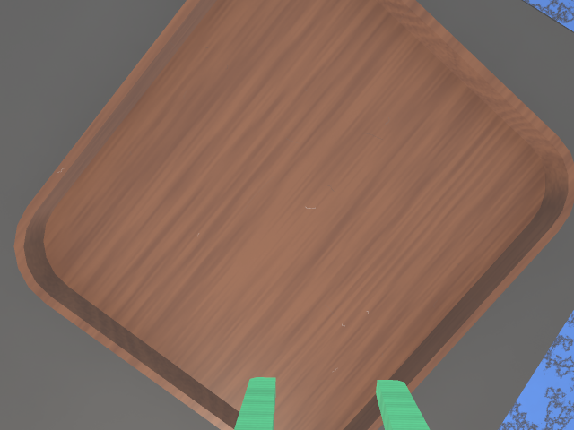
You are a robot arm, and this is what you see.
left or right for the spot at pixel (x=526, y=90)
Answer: The spot at pixel (x=526, y=90)? right.
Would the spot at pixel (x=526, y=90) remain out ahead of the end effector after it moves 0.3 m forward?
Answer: no
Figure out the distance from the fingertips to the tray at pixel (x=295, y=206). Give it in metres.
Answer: 0.115 m, roughly.
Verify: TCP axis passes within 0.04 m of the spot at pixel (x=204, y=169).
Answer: no
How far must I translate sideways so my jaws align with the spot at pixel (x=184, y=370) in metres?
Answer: Best guess: 0.073 m left.
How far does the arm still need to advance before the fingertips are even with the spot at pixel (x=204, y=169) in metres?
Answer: That'd be 0.114 m.
